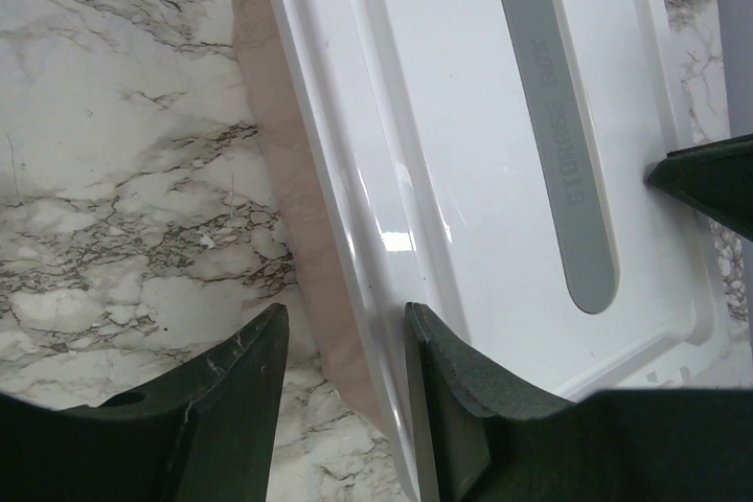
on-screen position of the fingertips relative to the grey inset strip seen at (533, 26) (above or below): below
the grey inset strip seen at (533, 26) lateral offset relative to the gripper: right: 3.0in
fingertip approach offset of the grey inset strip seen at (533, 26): 4.5in
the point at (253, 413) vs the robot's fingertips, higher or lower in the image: lower
